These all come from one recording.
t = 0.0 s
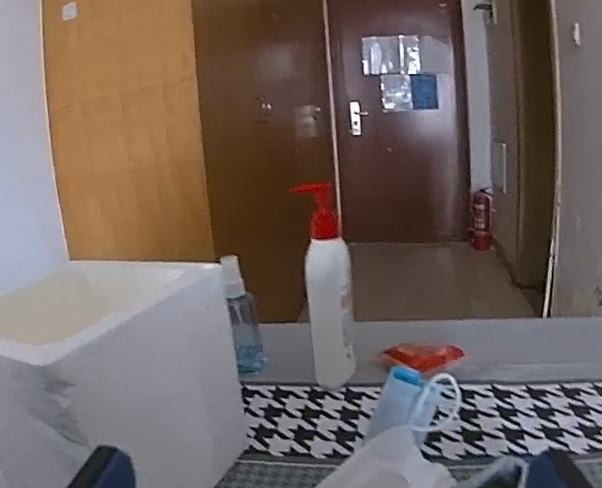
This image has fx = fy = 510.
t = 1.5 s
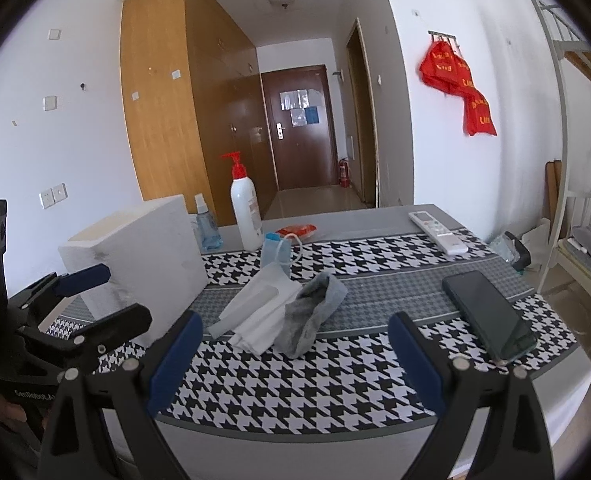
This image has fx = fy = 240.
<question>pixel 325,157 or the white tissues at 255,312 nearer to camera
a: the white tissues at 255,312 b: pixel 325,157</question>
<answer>a</answer>
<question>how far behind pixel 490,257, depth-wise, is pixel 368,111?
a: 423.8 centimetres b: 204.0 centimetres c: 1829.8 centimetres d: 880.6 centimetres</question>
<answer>b</answer>
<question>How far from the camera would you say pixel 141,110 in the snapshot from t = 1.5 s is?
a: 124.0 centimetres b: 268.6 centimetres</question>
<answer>a</answer>
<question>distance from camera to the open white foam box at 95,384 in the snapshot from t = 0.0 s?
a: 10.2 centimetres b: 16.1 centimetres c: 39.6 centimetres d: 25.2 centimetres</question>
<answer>d</answer>
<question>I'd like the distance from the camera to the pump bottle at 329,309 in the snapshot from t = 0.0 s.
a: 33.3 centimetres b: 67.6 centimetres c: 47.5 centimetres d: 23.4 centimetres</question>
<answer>c</answer>
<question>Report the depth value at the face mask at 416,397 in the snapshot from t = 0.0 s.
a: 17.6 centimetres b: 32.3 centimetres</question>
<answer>b</answer>
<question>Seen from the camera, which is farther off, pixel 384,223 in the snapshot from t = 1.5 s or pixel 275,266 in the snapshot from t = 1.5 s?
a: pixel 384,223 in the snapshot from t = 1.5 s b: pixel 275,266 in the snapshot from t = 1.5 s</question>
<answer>a</answer>
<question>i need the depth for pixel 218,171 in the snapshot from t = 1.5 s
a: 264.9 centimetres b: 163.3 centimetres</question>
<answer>b</answer>
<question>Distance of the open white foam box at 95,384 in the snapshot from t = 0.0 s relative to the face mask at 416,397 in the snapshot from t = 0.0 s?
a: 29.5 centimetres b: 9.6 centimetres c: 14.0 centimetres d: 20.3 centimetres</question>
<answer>d</answer>
